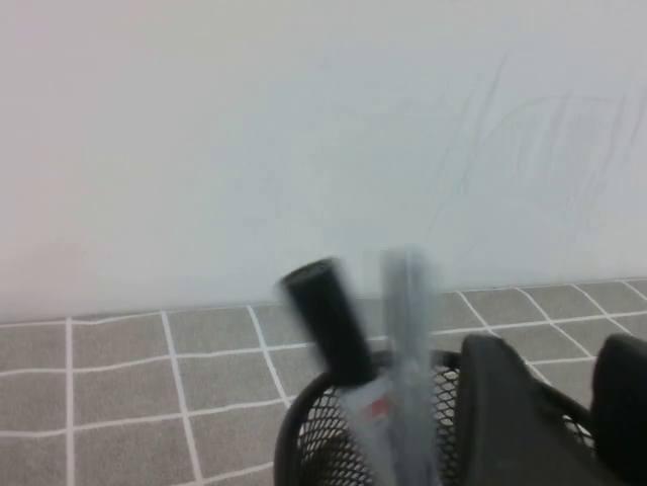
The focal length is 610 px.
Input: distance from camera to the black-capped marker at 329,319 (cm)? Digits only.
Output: 15.8
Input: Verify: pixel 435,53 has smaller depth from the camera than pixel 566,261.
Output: Yes
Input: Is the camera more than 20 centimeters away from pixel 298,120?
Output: Yes
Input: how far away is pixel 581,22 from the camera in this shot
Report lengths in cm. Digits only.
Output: 35.3
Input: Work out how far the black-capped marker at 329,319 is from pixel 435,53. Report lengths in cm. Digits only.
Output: 22.2
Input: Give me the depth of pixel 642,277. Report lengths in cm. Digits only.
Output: 48.7
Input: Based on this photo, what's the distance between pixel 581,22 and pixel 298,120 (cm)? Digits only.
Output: 17.4
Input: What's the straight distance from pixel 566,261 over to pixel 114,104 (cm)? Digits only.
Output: 32.8
